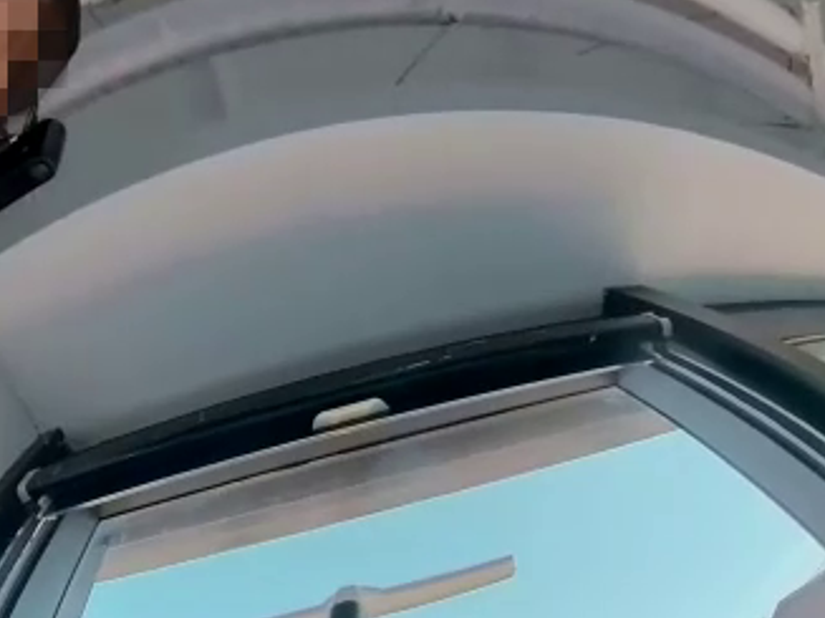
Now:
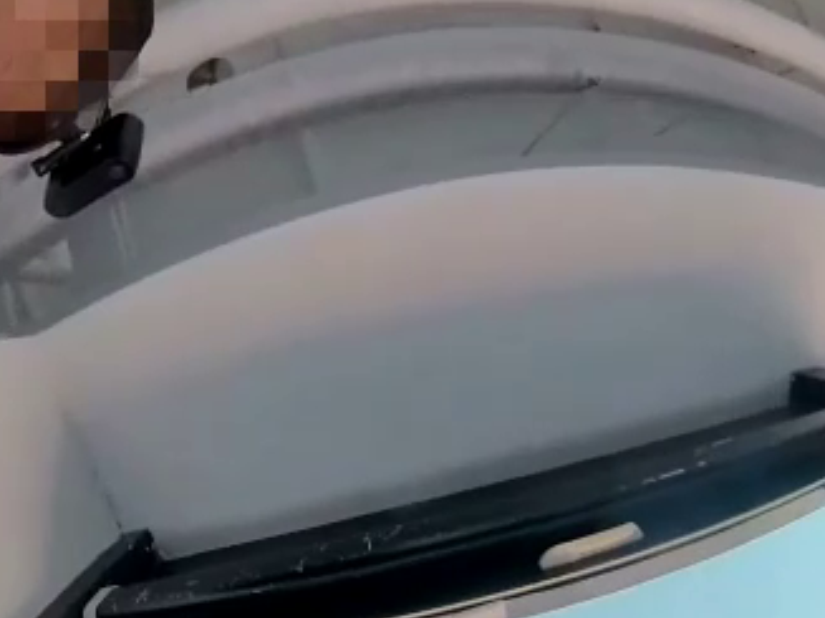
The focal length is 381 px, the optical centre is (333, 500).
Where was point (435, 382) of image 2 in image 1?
[262, 300]
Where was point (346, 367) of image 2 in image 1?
[194, 292]
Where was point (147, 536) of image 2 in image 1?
[59, 433]
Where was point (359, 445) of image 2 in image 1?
[209, 350]
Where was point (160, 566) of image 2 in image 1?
[73, 453]
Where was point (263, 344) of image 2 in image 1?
[132, 278]
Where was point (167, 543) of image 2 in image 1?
[77, 437]
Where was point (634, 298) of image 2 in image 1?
[431, 228]
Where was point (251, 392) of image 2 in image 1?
[126, 315]
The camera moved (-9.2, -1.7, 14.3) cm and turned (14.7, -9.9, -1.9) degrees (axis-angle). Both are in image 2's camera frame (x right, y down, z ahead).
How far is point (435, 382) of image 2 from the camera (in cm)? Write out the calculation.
Same point in image 1: (262, 300)
Lens distortion: too large to triangulate
Depth: about 32.9 cm
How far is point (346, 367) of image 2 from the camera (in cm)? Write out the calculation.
Same point in image 1: (194, 292)
Lens distortion: too large to triangulate
Depth: about 33.0 cm
